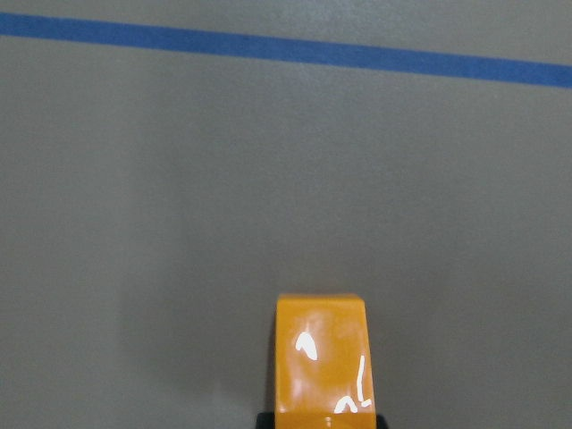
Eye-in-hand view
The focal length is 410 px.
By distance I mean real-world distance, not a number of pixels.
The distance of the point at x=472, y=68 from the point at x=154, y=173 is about 6 inches.
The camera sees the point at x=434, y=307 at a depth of 7 inches.
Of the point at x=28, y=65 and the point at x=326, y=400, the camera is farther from the point at x=28, y=65.
